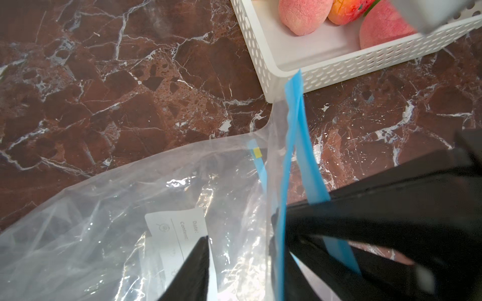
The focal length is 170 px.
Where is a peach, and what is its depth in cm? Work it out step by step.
Pixel: (302, 14)
Opposite edges: (280, 17), (326, 17)
Size in the image = 326 − 280 = 46 px
Real size ≈ 6.8 cm
Distance from the camera = focal length × real size / size in the image = 170 × 6.8 / 46 = 25.1 cm
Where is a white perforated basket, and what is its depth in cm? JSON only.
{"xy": [303, 52], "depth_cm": 28.0}
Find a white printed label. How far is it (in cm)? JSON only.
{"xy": [176, 228], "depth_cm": 22.3}
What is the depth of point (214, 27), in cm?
28.5
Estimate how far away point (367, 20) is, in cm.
24.9
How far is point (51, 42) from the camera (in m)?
0.270
